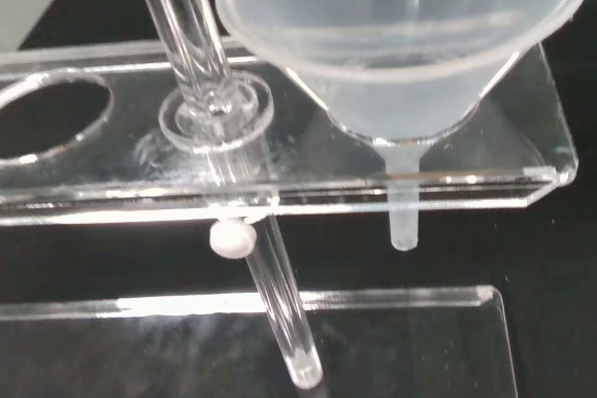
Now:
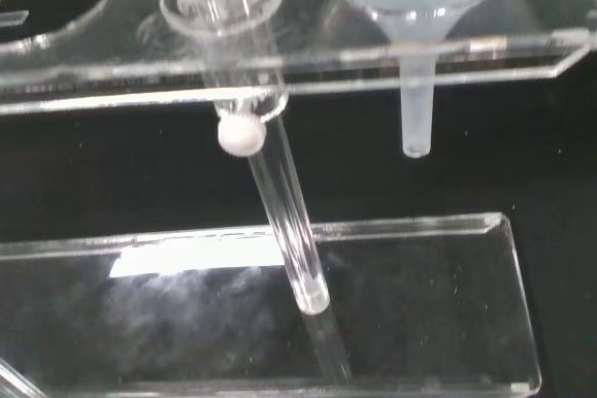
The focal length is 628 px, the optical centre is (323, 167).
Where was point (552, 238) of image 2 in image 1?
[543, 312]
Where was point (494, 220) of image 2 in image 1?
[486, 293]
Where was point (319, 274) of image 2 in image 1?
[312, 348]
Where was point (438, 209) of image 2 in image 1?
[433, 279]
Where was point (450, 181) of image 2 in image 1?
[444, 250]
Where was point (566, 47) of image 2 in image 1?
[535, 183]
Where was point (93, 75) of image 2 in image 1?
[92, 196]
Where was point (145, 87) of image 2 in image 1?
[141, 205]
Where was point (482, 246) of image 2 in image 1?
[474, 319]
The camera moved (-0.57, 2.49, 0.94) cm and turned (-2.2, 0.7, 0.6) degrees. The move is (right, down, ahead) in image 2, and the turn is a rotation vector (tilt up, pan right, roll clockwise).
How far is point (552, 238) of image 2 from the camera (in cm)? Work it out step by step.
Same point in image 1: (543, 312)
Lens distortion: small
With the camera's turn undone = (543, 312) rotated by (2.2, -0.7, -0.6) degrees = (534, 284)
Disparity in y = 284 - 238 = 46 px
Pixels from centre = 284 - 167 = 117 px
Depth = (focal length * move down - pixels from centre * move ahead) / disparity = (628 * 2.49 - 117 * 0.94) / 46 = (1563.72 - 109.98) / 46 = 1453.74 / 46 = 31.6 cm
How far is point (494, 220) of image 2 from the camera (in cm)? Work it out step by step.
Same point in image 1: (486, 293)
Lens distortion: small
With the camera's turn undone = (486, 293) rotated by (2.2, -0.7, -0.6) degrees = (478, 266)
Disparity in y = 266 - 220 = 46 px
Pixels from centre = 266 - 167 = 99 px
Depth = (focal length * move down - pixels from centre * move ahead) / disparity = (628 * 2.49 - 99 * 0.94) / 46 = (1563.72 - 93.06) / 46 = 1470.66 / 46 = 32.0 cm
